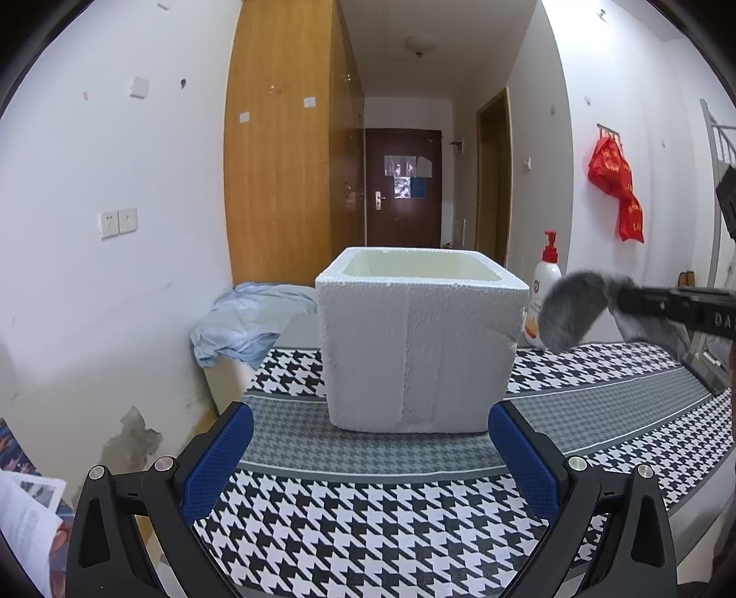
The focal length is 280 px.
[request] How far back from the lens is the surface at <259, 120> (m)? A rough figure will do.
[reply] 1.12 meters.
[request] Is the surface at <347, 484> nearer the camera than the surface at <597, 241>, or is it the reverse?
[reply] The surface at <347, 484>.
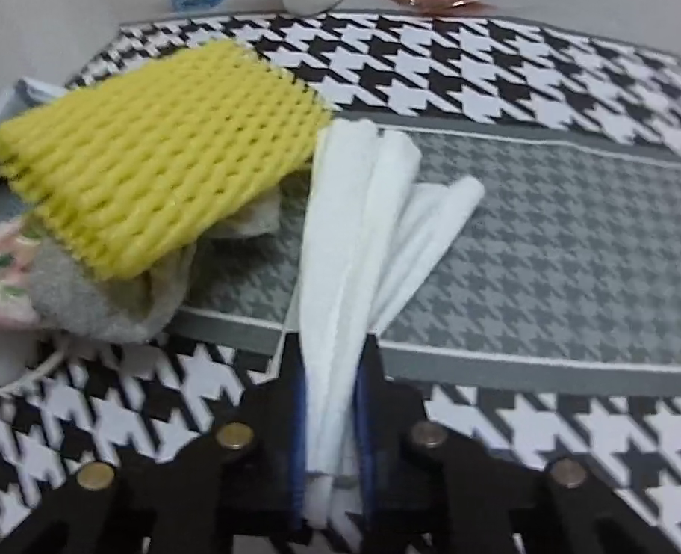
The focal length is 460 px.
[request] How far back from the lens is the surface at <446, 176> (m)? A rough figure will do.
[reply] 0.18 meters.
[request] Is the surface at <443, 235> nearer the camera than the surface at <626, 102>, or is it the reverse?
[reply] The surface at <443, 235>.
